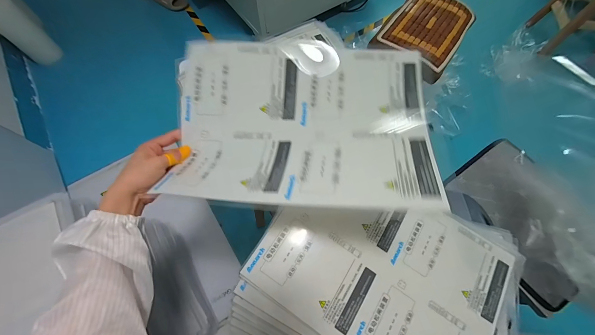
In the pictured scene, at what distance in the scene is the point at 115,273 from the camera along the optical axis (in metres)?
0.295

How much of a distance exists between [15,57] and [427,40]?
2.149 m

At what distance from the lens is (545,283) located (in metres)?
0.522

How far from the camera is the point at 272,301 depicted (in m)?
0.372

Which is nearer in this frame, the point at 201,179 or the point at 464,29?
the point at 201,179

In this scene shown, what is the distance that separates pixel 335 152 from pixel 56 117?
1814mm

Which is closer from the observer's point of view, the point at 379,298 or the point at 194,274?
the point at 379,298

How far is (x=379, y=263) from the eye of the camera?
0.403m

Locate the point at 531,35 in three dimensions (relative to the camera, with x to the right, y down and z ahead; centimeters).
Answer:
(136.7, -77.2, 146.1)

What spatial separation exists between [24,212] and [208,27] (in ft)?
4.528

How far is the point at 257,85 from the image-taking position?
0.398 m

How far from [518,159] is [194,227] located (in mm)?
1122

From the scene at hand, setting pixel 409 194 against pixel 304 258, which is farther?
pixel 304 258

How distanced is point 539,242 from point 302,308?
449 millimetres

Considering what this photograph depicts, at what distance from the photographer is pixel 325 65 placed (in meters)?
0.400

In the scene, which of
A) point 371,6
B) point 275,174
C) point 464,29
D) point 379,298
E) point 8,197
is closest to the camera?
point 275,174

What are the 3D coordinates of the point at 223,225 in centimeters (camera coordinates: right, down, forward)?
(-31.5, 24.4, 106.1)

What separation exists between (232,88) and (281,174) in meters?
0.169

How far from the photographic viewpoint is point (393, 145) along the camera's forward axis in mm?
334

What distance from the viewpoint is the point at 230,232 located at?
3.401ft

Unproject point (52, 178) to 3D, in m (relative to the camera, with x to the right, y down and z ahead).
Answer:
(-1.146, 0.051, 1.173)

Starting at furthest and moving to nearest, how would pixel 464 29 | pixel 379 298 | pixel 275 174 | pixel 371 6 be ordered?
pixel 371 6 > pixel 464 29 > pixel 379 298 > pixel 275 174

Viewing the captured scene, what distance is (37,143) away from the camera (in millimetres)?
1215
